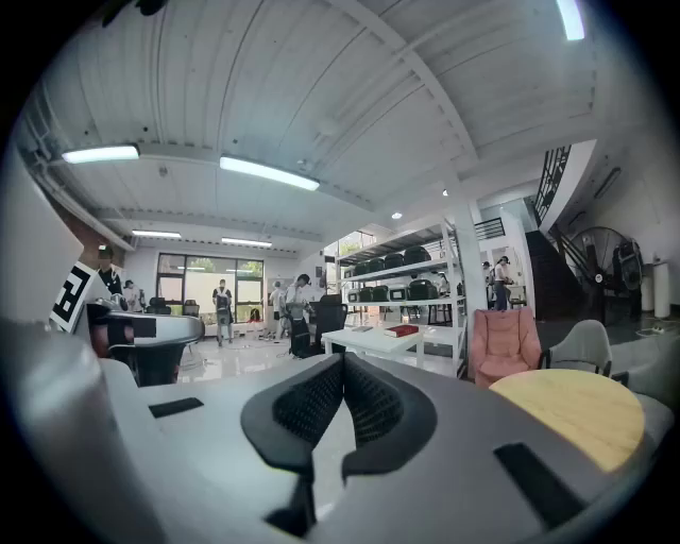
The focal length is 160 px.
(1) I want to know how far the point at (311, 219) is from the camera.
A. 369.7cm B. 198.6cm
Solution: A
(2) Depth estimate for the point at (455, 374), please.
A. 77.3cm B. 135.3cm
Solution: B
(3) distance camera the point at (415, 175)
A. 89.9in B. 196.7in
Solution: A
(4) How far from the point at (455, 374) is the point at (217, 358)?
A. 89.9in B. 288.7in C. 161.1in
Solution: C
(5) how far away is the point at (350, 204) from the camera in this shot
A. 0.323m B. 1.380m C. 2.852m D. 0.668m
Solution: C
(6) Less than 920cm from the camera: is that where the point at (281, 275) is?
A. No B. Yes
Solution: B
